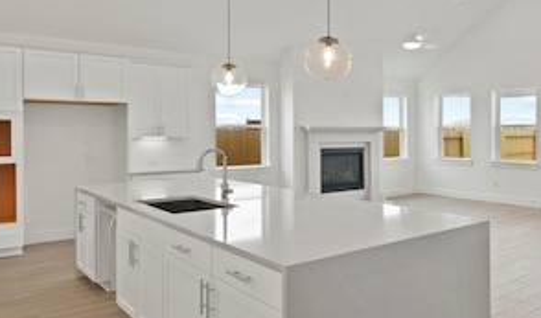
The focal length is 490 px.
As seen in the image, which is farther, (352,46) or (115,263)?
(352,46)

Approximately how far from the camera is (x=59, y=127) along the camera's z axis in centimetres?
681

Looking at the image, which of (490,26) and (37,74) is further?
(490,26)

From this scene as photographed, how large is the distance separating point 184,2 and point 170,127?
1.66 meters

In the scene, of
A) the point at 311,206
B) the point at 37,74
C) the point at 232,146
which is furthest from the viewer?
the point at 232,146

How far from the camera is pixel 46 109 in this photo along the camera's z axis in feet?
22.0

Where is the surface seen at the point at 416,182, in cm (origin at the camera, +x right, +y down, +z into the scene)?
(302, 49, 973)

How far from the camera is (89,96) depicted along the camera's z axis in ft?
21.2

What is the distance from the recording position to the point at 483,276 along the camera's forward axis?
7.90 feet

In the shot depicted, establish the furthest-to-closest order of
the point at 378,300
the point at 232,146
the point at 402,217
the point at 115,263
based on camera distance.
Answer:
the point at 232,146
the point at 115,263
the point at 402,217
the point at 378,300

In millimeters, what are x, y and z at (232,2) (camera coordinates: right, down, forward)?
(-417, -1986, 6417)

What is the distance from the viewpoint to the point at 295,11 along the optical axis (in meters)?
6.89

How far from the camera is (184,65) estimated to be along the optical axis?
287 inches

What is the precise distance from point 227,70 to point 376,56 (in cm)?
473

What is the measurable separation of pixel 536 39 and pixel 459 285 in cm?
648

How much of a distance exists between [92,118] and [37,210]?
1266 mm

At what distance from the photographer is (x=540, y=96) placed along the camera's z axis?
7.26 meters

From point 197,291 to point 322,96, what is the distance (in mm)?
5676

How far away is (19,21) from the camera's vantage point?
20.1 feet

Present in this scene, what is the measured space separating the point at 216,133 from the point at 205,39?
141cm

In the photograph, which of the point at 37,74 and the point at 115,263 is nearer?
the point at 115,263

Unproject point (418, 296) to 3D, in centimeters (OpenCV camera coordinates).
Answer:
(67, 62, 215)

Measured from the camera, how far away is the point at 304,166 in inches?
311
